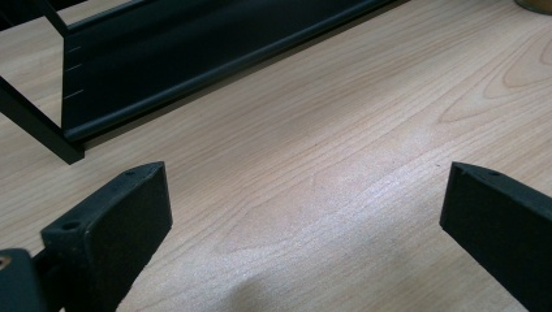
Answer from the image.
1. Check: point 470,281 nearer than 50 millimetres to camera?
No
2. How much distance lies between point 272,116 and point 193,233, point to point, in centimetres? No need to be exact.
Estimated: 9 centimetres.
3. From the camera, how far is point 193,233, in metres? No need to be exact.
About 0.15 metres.
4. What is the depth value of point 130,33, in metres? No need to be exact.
It's 0.29 metres away.
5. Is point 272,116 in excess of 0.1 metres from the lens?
Yes
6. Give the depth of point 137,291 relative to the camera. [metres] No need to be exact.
The depth is 0.14 metres.
